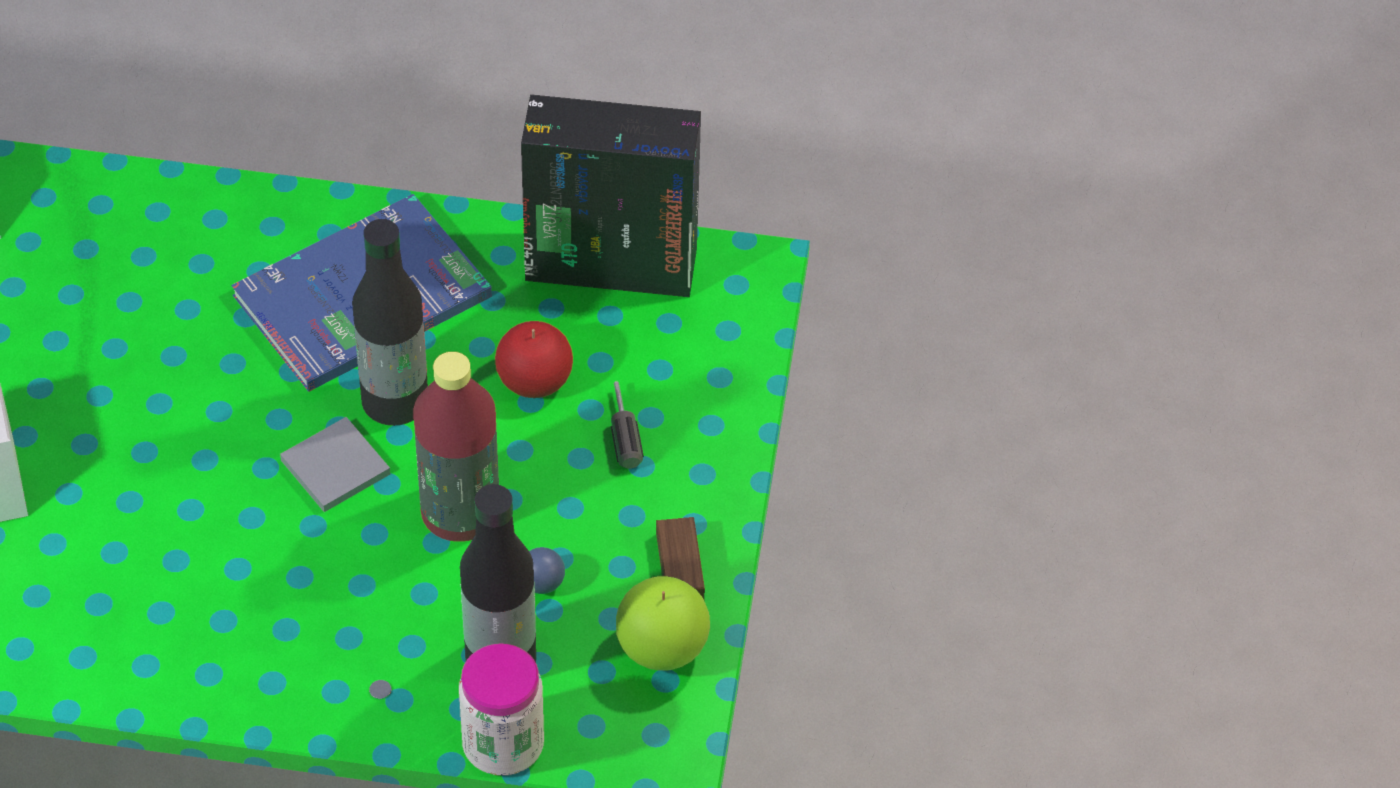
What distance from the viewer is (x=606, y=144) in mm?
3022

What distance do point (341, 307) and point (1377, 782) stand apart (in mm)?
1292

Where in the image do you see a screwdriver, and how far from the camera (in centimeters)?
(626, 435), 304.3 centimeters

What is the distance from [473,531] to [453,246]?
0.317 meters

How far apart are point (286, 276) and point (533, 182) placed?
0.849 feet

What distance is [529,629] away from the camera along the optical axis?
2.863 meters

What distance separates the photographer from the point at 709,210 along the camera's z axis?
4169mm

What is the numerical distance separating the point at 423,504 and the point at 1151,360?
4.312 feet

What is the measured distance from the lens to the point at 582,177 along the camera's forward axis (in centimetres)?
304.9

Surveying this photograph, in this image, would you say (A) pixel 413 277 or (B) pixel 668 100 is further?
(B) pixel 668 100

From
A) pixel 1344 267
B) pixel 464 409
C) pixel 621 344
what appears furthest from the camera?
pixel 1344 267

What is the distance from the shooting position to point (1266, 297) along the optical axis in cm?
410.5

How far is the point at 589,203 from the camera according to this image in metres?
3.076

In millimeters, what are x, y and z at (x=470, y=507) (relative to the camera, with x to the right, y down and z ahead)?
(-196, 97, 2961)

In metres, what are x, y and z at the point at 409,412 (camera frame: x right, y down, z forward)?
(-0.257, 0.016, 3.063)

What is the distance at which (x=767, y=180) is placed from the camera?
13.779ft

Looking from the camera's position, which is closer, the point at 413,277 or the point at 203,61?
the point at 413,277

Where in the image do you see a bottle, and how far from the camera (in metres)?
(497, 578), 2.789 metres

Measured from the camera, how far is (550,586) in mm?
2944
